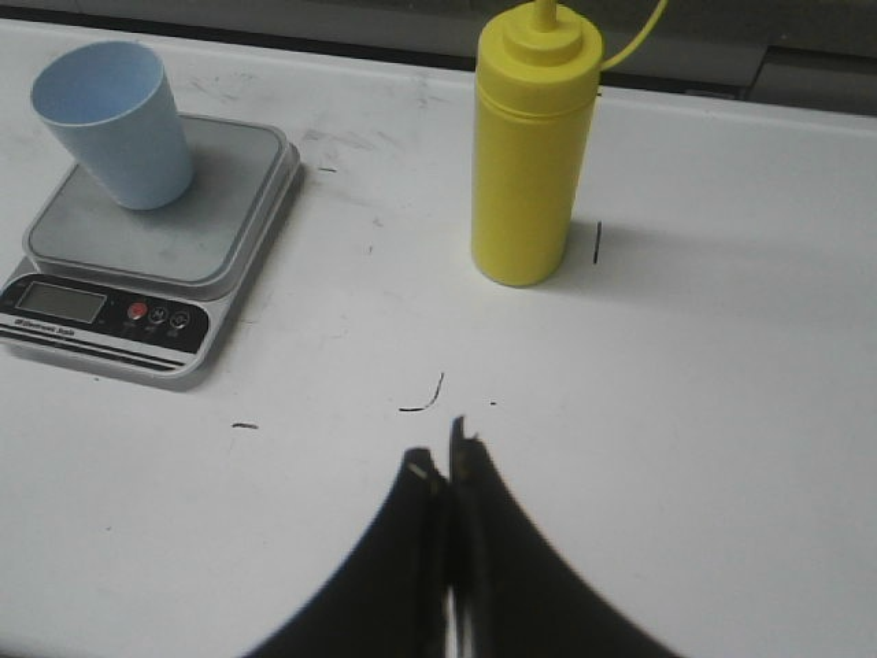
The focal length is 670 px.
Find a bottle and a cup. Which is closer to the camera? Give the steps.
Bottle: at (540, 51), depth ≈ 31.1 cm
Cup: at (104, 99), depth ≈ 42.3 cm
Depths: 31.1 < 42.3
Answer: bottle
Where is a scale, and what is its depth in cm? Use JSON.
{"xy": [124, 294], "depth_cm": 42.6}
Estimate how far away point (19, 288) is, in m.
0.43
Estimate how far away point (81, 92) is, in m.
0.41
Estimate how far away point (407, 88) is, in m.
0.56
